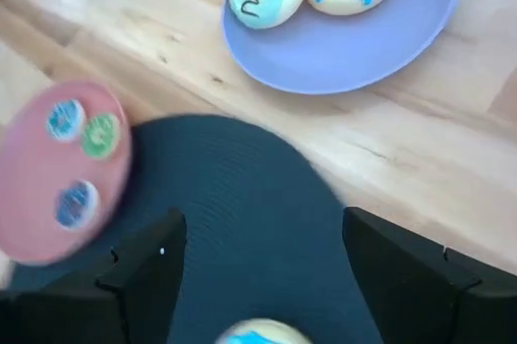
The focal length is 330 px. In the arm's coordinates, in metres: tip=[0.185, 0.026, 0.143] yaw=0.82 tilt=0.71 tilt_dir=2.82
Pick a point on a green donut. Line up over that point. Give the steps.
Green donut: pixel (101, 135)
Spot straight below the gripper: (317, 240)
Error right in the image: about -0.205 m
Error up in the image: about 0.107 m
Image right, in the arm's axes = (cos(yaw), sin(yaw)) = (cos(0.82), sin(0.82)) = (0.682, 0.731)
Image up, in the arm's axes = (-sin(yaw), cos(yaw)) = (-0.731, 0.682)
Move = error right * image right + error up * image up = -0.205 * (0.682, 0.731) + 0.107 * (-0.731, 0.682) = (-0.218, -0.077) m
Target = tip + move = (0.185, 0.026) + (-0.218, -0.077) = (-0.033, -0.051) m
Distance to move = sqrt((-0.218)^2 + (-0.077)^2) = 0.231 m
Lined up before moving (within 0.02 m)? 0.231 >= 0.02, so no
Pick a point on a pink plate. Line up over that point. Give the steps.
Pink plate: pixel (40, 164)
Spot straight below the gripper: (317, 240)
Error right in the image: about -0.305 m
Error up in the image: about 0.090 m
Image right, in the arm's axes = (cos(yaw), sin(yaw)) = (cos(0.82), sin(0.82)) = (0.682, 0.731)
Image up, in the arm's axes = (-sin(yaw), cos(yaw)) = (-0.731, 0.682)
Move = error right * image right + error up * image up = -0.305 * (0.682, 0.731) + 0.090 * (-0.731, 0.682) = (-0.274, -0.162) m
Target = tip + move = (0.185, 0.026) + (-0.274, -0.162) = (-0.089, -0.136) m
Distance to move = sqrt((-0.274)^2 + (-0.162)^2) = 0.318 m
Lined up before moving (within 0.02 m)? 0.318 >= 0.02, so no
